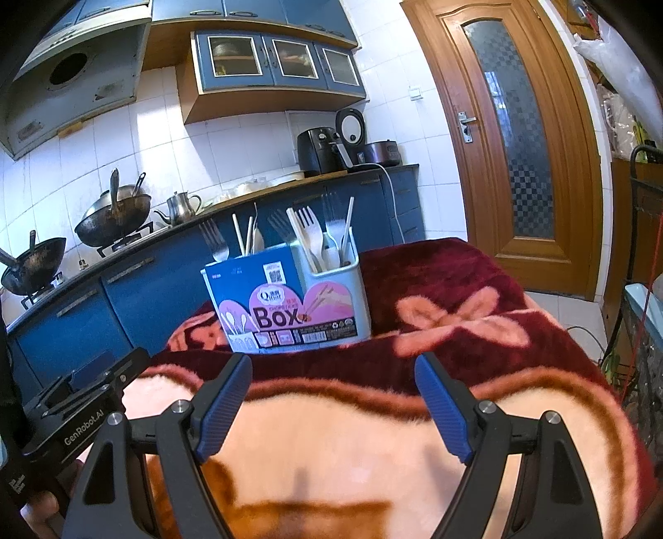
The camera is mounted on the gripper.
A string stretched from the pale blue utensil holder seen at (x=356, y=285) to the wooden door seen at (x=510, y=144) would measure 1.328 meters.
Given the blanket-covered table seen at (x=331, y=439) and the spot at (x=359, y=463), the farther one from the lens is the blanket-covered table seen at (x=331, y=439).
The blue kitchen counter seen at (x=124, y=285) and the spot at (x=331, y=69) sit about 1.517 meters from each other.
The blue kitchen counter seen at (x=124, y=285) lies at roughly 0.511 meters from the camera.
Ranking the wooden door seen at (x=510, y=144) and the spot at (x=335, y=326) by depth, the farther comes out as the wooden door seen at (x=510, y=144).
The distance from the camera to the pale blue utensil holder seen at (x=356, y=285) is 0.268 meters.
The depth of the spot at (x=319, y=137) is 1.121 meters.
